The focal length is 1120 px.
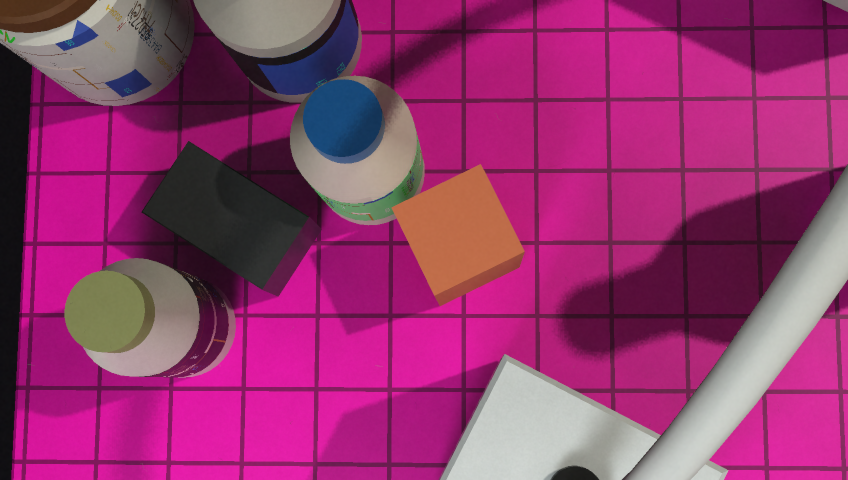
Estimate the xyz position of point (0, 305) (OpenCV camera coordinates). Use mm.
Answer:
(-440, 68, 1159)

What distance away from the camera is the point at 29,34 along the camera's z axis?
43.4 cm

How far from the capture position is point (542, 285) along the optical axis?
51.7cm

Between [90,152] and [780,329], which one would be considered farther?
[90,152]

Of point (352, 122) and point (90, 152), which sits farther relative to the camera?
point (90, 152)

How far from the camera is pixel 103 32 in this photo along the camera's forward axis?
1.467 feet

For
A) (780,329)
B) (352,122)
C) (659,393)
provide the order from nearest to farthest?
(780,329), (352,122), (659,393)

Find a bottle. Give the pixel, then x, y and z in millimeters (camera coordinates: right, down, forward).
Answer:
[358, 148], at (-25, -34, 419)

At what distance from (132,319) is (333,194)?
0.309ft

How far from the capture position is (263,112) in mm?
534

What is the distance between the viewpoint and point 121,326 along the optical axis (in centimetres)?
40.9

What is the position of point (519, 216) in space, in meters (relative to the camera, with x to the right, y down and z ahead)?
(0.045, -0.011, 0.521)

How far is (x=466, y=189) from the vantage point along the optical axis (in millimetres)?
460

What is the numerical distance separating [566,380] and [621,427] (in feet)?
0.361

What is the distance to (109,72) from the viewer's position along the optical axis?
0.484 metres

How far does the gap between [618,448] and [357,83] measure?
166mm

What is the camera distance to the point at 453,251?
1.499ft
